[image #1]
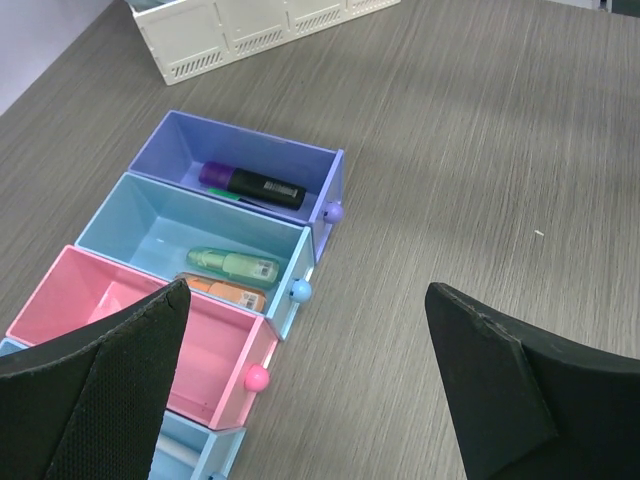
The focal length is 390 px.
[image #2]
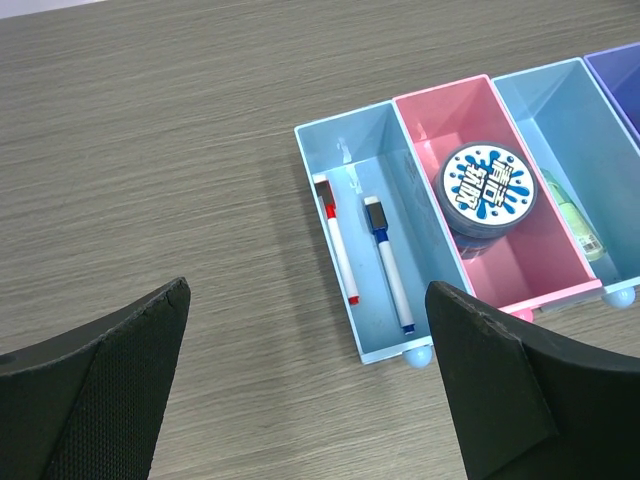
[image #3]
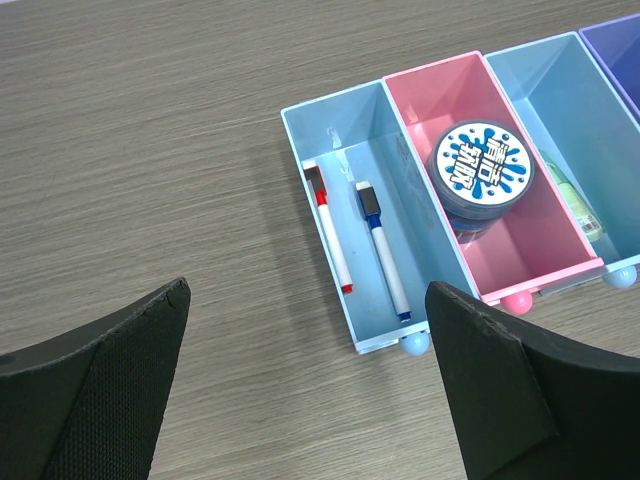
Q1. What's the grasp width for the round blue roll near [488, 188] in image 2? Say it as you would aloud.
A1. Sixty-five millimetres.

